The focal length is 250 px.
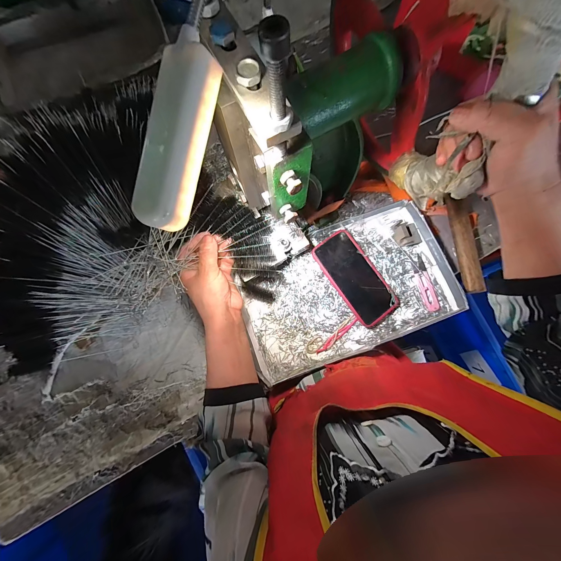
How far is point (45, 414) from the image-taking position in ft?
1.310

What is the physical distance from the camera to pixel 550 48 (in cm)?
16.0

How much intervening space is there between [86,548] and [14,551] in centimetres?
18.2

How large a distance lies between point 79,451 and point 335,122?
58.3cm

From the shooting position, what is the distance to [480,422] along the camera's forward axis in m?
0.197

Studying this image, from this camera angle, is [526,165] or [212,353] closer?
[526,165]

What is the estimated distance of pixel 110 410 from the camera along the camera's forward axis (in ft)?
1.298

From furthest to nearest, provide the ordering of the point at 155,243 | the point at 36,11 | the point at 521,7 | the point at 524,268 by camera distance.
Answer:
1. the point at 36,11
2. the point at 155,243
3. the point at 524,268
4. the point at 521,7

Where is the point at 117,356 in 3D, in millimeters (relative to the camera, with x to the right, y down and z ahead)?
(-280, 131, 426)

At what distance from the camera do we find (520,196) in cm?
22.8

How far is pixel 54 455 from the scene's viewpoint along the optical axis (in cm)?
38.8

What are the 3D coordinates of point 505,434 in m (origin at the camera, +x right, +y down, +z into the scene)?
(0.165, 0.113, 0.182)

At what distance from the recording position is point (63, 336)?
417 millimetres

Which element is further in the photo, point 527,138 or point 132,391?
point 132,391

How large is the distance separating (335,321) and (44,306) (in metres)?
0.465

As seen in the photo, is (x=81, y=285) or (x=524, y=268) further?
(x=81, y=285)

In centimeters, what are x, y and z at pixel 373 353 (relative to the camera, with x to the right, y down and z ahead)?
(16.2, 12.7, 43.2)

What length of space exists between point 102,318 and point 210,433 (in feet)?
0.936

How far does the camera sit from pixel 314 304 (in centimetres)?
42.8

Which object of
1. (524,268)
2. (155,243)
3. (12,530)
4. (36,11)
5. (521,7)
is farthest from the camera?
(36,11)

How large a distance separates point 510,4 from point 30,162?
508mm

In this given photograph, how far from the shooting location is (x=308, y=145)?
197mm

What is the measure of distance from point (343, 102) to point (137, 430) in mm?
516
